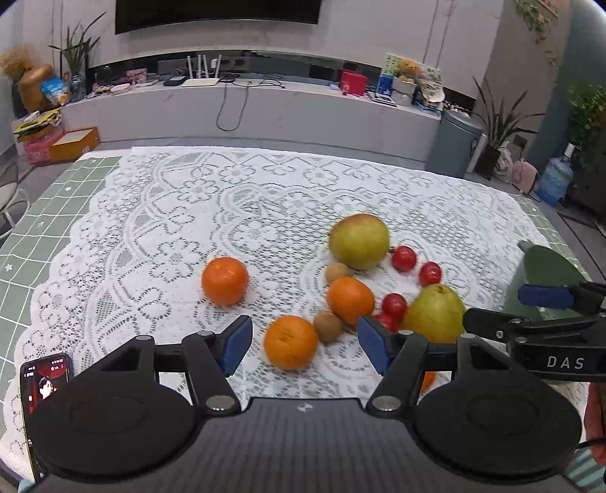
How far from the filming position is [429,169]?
5.050 ft

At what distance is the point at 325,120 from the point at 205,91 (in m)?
0.687

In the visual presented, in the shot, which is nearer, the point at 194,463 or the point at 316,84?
the point at 194,463

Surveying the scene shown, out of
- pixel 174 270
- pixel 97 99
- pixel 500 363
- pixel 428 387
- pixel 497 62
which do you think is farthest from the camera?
pixel 497 62

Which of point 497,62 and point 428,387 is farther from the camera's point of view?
point 497,62

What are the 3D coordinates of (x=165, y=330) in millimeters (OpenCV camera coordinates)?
(-132, 73, 237)

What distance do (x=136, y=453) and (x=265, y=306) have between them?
23.8cm

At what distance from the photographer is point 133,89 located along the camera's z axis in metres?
1.242

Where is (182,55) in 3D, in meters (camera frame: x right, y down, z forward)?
(-0.747, -1.205, 1.294)

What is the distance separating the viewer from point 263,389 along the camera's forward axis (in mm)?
216

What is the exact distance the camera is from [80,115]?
1.210 metres

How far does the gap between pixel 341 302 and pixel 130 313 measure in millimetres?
210

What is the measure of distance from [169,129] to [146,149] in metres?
1.140

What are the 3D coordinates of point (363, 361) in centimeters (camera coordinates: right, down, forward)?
(5.5, 10.1, 24.6)

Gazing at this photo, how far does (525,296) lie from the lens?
187 millimetres

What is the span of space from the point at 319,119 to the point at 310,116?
53 millimetres

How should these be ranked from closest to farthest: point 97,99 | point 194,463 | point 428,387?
point 194,463 → point 428,387 → point 97,99

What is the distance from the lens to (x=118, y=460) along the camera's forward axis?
0.113 ft

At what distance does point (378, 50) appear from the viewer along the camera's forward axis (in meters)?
1.348

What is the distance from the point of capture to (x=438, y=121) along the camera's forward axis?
4.706 ft

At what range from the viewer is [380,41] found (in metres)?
1.304

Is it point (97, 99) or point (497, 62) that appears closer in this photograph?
point (97, 99)

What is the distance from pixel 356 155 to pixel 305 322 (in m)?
1.464
